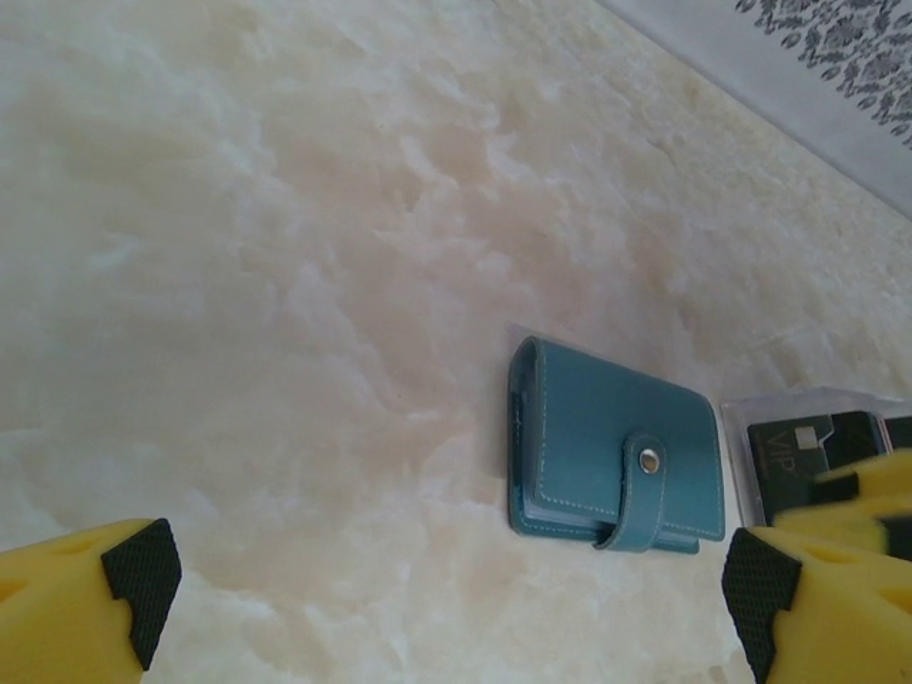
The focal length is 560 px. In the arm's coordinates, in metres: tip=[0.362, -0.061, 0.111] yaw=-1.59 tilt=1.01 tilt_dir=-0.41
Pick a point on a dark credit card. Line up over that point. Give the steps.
Dark credit card: at (805, 453)
Going straight down, the gripper lands at: (280, 576)
Offset right in the picture ≈ 0.244 m
Offset up in the picture ≈ 0.064 m
Picture right, in the arm's axes = (cos(yaw), sin(yaw)) = (cos(-1.59), sin(-1.59)) = (-0.019, -1.000)
Picture up, in the arm's axes = (-sin(yaw), cos(yaw)) = (1.000, -0.019)
Move = offset right · picture right + offset up · picture up = 0.244 · (-0.019, -1.000) + 0.064 · (1.000, -0.019) = (0.059, -0.245) m
Target = tip + move = (0.362, -0.061) + (0.059, -0.245) = (0.421, -0.306) m
Distance to move = √(0.059² + (-0.245)²) = 0.252 m
Lined up before the move (within 0.02 m)? 0.252 ≥ 0.02, so no
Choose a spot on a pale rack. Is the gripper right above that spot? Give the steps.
Pale rack: at (740, 428)
Going straight down, the gripper lands at: (280, 576)
Offset right in the picture ≈ 0.237 m
Offset up in the picture ≈ 0.083 m
Picture right, in the arm's axes = (cos(yaw), sin(yaw)) = (cos(-1.59), sin(-1.59)) = (-0.019, -1.000)
Picture up, in the arm's axes = (-sin(yaw), cos(yaw)) = (1.000, -0.019)
Move = offset right · picture right + offset up · picture up = 0.237 · (-0.019, -1.000) + 0.083 · (1.000, -0.019) = (0.078, -0.239) m
Target = tip + move = (0.362, -0.061) + (0.078, -0.239) = (0.440, -0.300) m
Distance to move = √(0.078² + (-0.239)²) = 0.251 m
Lined up (within 0.02 m)? 0.251 ≥ 0.02, so no
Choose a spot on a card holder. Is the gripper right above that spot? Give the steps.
Card holder: at (614, 455)
Going straight down, the gripper lands at: (280, 576)
Offset right in the picture ≈ 0.119 m
Offset up in the picture ≈ 0.048 m
Picture right, in the arm's axes = (cos(yaw), sin(yaw)) = (cos(-1.59), sin(-1.59)) = (-0.019, -1.000)
Picture up, in the arm's axes = (-sin(yaw), cos(yaw)) = (1.000, -0.019)
Move = offset right · picture right + offset up · picture up = 0.119 · (-0.019, -1.000) + 0.048 · (1.000, -0.019) = (0.046, -0.120) m
Target = tip + move = (0.362, -0.061) + (0.046, -0.120) = (0.408, -0.181) m
Distance to move = √(0.046² + (-0.120)²) = 0.129 m
Lined up (within 0.02 m)? 0.129 ≥ 0.02, so no
